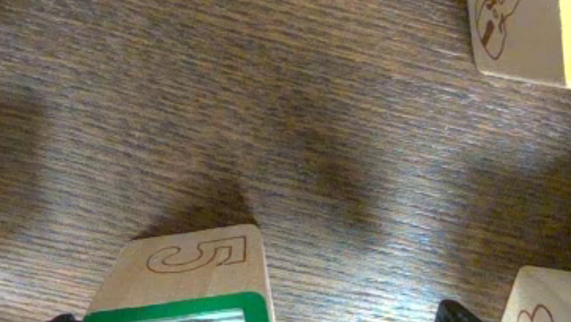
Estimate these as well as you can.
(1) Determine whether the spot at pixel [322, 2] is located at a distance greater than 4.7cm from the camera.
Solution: Yes
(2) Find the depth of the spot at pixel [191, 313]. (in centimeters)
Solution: 8.0cm
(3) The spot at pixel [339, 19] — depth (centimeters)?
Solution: 10.2cm
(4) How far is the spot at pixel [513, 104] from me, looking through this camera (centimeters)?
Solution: 10.8cm
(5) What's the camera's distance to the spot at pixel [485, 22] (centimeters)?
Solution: 9.5cm
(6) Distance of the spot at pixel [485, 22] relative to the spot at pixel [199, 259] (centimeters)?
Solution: 6.7cm
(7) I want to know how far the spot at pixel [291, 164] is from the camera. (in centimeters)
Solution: 10.8cm
